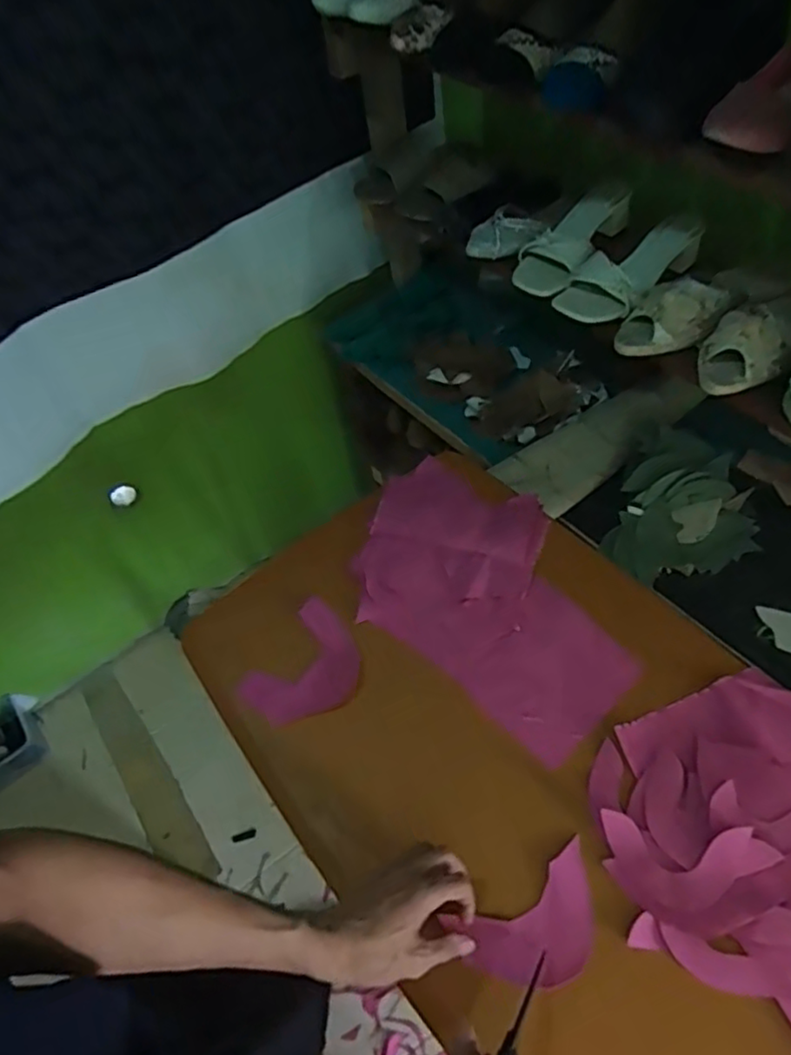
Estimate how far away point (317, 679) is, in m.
0.754
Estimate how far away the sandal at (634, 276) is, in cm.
85.9
